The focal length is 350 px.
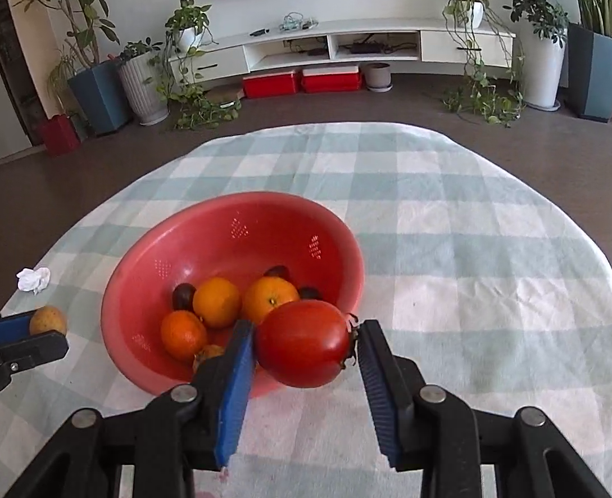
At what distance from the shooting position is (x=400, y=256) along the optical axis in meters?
0.30

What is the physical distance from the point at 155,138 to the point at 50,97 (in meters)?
1.39

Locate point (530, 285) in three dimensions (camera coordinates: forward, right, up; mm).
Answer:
(249, 192, -32)

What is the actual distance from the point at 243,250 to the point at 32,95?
10.639 feet

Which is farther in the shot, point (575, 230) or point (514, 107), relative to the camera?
point (514, 107)

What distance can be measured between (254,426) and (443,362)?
0.14 metres

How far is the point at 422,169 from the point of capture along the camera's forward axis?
0.39 metres

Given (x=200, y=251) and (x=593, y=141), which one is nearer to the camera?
(x=200, y=251)

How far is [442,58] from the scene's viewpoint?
150.5cm

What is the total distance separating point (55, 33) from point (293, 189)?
124.40 inches

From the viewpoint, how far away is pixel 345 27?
1621 mm

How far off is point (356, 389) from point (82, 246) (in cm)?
37.6

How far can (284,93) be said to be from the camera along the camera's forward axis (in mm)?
1990

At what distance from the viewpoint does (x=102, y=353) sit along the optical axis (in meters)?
0.26

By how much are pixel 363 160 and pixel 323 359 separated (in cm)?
35.5

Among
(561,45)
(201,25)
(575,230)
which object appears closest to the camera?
(575,230)

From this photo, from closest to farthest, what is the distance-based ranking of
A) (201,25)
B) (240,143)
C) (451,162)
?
(451,162), (240,143), (201,25)

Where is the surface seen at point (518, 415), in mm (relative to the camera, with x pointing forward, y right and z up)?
(62, 50, -39)

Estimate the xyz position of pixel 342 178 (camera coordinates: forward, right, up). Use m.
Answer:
(0.402, 0.043, 0.084)

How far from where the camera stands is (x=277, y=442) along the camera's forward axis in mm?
197

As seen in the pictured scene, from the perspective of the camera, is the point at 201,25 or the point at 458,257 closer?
the point at 458,257

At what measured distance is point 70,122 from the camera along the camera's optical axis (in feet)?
6.94

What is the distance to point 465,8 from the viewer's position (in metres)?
1.27
